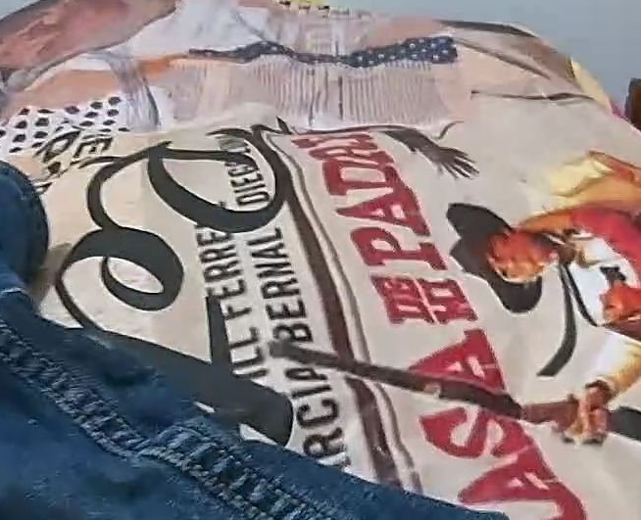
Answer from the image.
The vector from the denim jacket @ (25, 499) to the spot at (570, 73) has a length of 20.3 in.
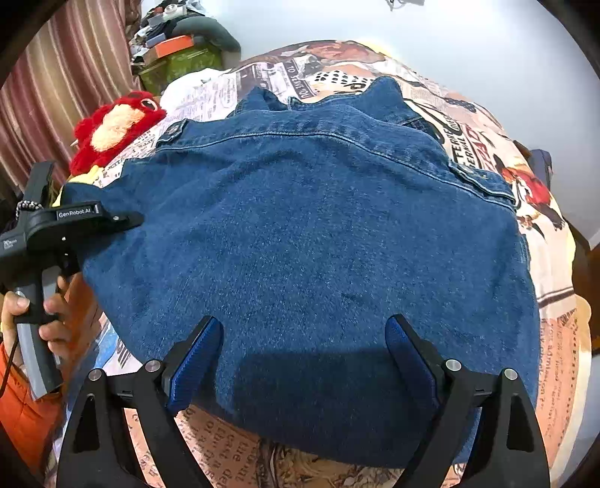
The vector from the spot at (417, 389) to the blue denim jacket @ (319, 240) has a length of 3.7 in.
